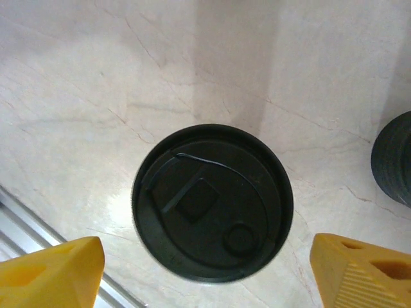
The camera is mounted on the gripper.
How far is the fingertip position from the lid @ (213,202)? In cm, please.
3.5 centimeters
